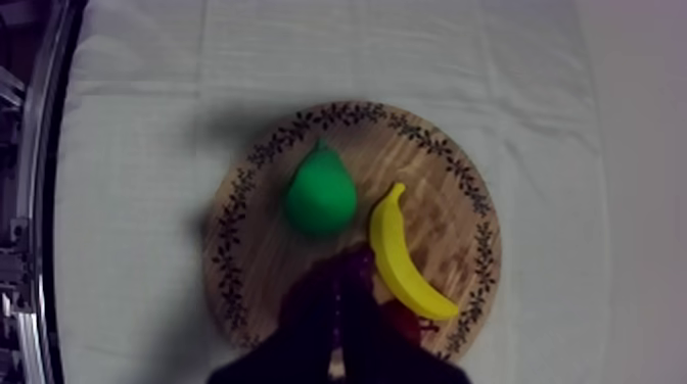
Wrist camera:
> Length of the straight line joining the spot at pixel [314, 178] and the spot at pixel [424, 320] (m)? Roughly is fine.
0.19 meters
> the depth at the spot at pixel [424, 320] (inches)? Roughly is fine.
15 inches
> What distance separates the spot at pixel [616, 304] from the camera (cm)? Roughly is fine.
46 centimeters
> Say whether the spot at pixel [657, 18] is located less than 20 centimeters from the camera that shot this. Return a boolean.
false
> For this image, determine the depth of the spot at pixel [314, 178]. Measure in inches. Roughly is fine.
13 inches
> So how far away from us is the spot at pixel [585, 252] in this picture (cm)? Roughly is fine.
46 centimeters
